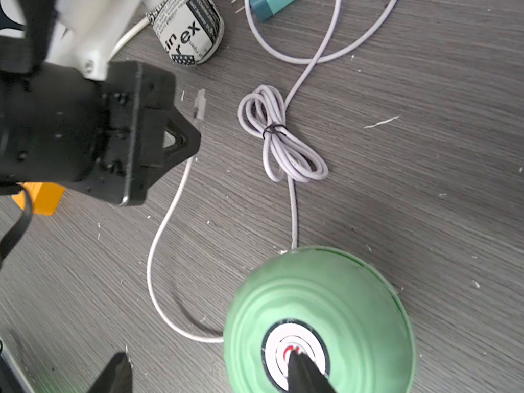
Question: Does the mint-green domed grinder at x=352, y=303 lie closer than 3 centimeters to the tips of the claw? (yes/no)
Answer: No.

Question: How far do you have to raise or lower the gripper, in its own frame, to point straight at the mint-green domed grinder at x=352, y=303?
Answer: Down 2.0 centimeters.

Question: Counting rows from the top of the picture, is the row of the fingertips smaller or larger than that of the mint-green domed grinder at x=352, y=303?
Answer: Larger.

